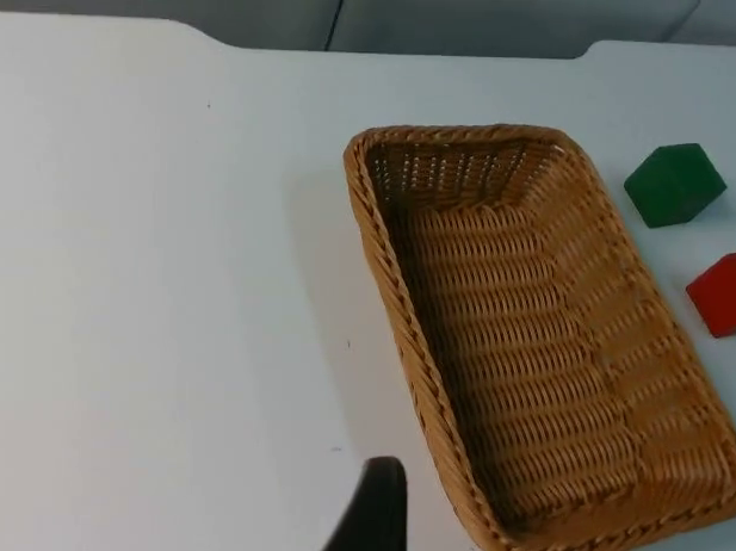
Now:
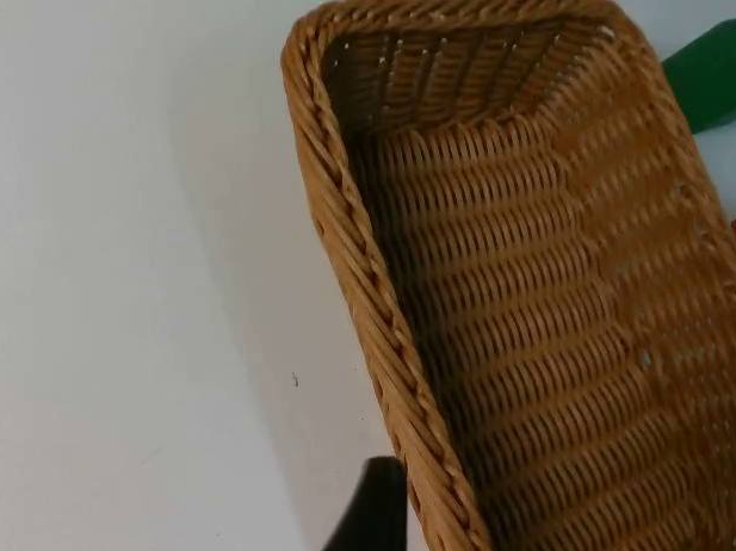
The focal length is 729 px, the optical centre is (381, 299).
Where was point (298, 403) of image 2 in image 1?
[345, 354]
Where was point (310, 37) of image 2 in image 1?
[360, 143]
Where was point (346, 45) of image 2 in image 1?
[382, 149]
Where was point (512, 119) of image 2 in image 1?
[501, 207]
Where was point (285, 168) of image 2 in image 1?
[349, 228]
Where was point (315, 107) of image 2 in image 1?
[359, 176]
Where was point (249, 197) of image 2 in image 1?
[325, 241]
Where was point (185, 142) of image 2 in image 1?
[290, 211]
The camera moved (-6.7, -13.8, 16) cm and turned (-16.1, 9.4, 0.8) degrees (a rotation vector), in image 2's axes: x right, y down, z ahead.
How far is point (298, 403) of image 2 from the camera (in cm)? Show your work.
In image 1: (345, 354)
Lens distortion: small
With the camera's turn undone = (345, 354) rotated by (16.1, -9.4, -0.8) degrees = (220, 147)
Disparity in y = 147 - 403 = -256 px
Pixels from centre = 147 - 299 = -152 px
Depth = (focal length * move down - pixels from centre * move ahead) / disparity = (729 * (-13.8) - (-152) * 16) / (-256) = (-10060.2 - (-2432)) / (-256) = -7628.2 / (-256) = 29.8 cm
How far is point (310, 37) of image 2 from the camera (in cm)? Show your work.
In image 1: (360, 143)
Lens distortion: small
With the camera's turn undone = (360, 143) rotated by (16.1, -9.4, -0.8) degrees = (225, -97)
Disparity in y = -97 - 37 = -134 px
Pixels from centre = -97 - 299 = -396 px
Depth = (focal length * move down - pixels from centre * move ahead) / disparity = (729 * (-13.8) - (-396) * 16) / (-134) = (-10060.2 - (-6336)) / (-134) = -3724.2 / (-134) = 27.8 cm
